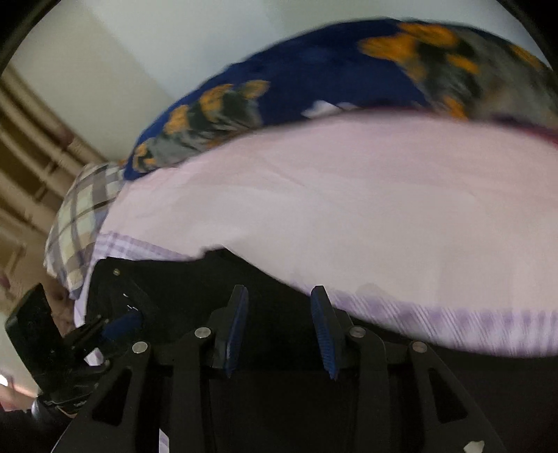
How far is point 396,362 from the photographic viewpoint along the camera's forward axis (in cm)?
6.2

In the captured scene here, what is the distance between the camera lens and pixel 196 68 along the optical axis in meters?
0.337

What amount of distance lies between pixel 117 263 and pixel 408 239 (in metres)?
0.398

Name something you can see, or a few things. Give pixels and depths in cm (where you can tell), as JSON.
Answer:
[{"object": "plaid pillow", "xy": [84, 216]}, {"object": "pants", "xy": [195, 282], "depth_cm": 20.9}]

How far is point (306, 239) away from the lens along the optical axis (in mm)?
204

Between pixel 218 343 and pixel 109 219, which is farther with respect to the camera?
pixel 109 219

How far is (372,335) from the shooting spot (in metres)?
0.073

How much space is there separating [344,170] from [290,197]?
0.067 meters

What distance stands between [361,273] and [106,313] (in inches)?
14.72

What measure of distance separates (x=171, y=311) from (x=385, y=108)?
0.364 m

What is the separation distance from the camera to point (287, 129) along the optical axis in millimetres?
287

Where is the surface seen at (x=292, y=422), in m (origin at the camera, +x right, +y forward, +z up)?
(0.011, 0.123, -0.145)

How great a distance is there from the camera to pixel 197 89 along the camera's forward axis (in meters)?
0.294

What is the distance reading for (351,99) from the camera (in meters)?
0.212

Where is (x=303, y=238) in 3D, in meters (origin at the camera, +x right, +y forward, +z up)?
(0.024, 0.206, -0.001)

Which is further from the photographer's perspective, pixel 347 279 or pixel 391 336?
pixel 347 279

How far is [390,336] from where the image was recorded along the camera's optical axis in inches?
5.25
